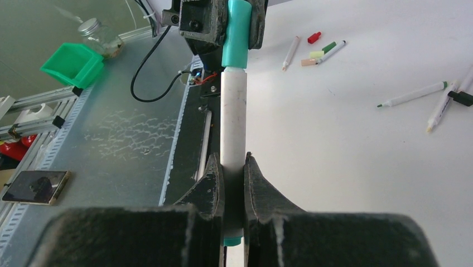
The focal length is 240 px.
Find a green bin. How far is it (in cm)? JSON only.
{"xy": [74, 64], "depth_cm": 79.2}
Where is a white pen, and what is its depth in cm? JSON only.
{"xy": [289, 55], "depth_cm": 53.9}
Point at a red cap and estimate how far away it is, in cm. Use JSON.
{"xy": [315, 35], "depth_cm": 55.1}
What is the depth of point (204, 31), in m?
0.163
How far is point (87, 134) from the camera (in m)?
0.601
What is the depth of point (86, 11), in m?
0.886
